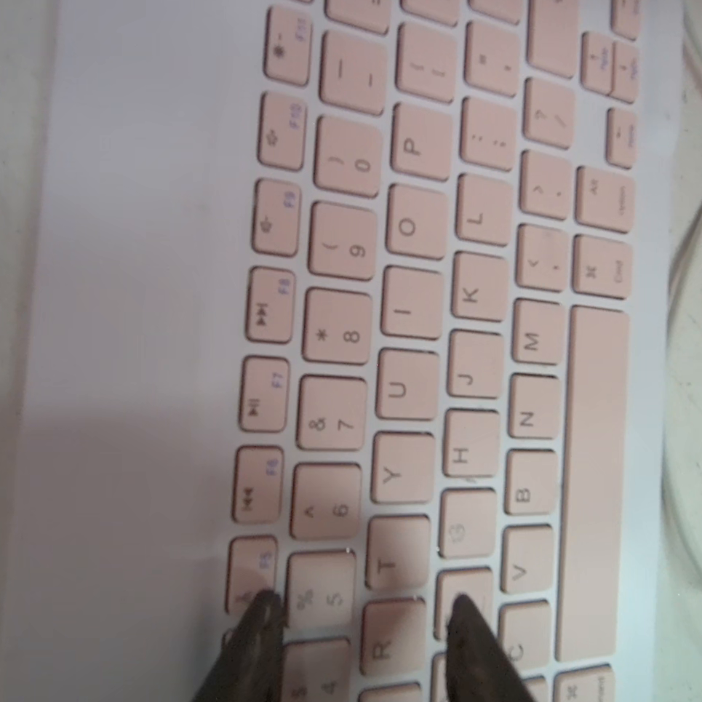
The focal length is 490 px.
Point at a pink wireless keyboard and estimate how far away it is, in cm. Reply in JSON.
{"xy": [420, 233], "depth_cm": 10.2}
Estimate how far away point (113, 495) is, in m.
0.083
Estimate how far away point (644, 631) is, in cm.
12.0
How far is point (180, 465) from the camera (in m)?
0.086
